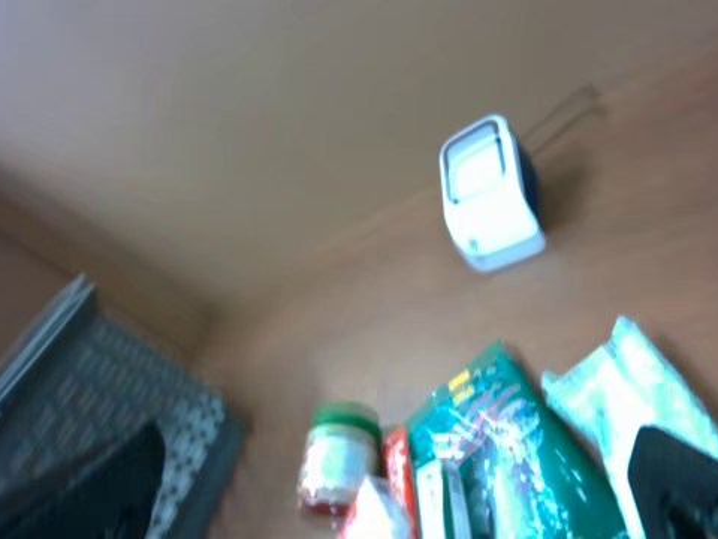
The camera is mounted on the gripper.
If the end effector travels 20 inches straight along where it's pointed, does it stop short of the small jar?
No.
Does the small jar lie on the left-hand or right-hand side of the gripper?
Left.
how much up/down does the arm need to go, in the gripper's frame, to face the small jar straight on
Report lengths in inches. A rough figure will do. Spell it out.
Ten inches down.
